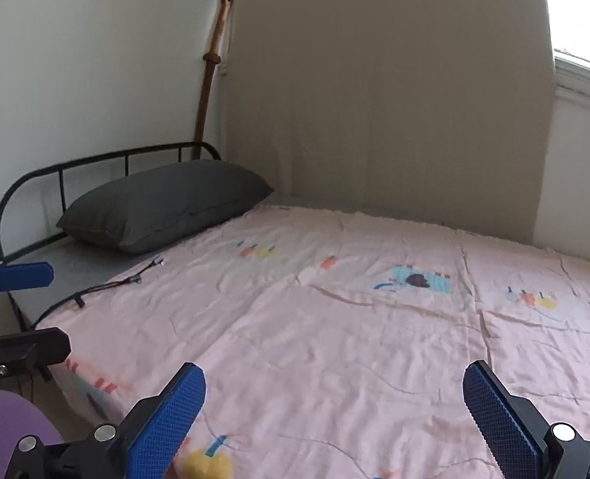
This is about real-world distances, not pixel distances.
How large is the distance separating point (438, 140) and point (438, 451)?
895 millimetres

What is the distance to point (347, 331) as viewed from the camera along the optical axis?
1.369 feet

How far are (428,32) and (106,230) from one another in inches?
40.55

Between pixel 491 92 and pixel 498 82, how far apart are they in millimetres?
44

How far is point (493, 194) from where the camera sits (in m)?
0.858

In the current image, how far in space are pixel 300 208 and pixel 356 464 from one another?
865 millimetres

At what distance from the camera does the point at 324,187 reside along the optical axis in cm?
114.2

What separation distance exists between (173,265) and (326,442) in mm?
476

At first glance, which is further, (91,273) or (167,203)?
(167,203)

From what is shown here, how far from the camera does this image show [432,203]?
3.159 feet

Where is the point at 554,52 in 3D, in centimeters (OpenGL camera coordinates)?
(77.4, 63.3, -62.7)

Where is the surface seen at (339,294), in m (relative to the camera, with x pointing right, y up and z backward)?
(0.071, -0.089, -0.509)

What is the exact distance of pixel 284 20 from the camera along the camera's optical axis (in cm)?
101.0

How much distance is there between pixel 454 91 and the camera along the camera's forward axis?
815mm

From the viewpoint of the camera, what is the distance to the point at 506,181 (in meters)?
0.827

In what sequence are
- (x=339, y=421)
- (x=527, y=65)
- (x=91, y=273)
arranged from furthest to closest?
1. (x=527, y=65)
2. (x=91, y=273)
3. (x=339, y=421)

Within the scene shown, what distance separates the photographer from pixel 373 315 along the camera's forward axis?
0.452 metres

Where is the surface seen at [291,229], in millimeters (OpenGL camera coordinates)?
(-9, 26, -829)

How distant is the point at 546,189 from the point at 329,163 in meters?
0.746

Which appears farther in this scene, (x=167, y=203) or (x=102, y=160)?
(x=102, y=160)

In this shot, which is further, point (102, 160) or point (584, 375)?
point (102, 160)

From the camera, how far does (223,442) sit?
24.2 centimetres

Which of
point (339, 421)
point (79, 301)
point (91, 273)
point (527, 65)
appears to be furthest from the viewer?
point (527, 65)
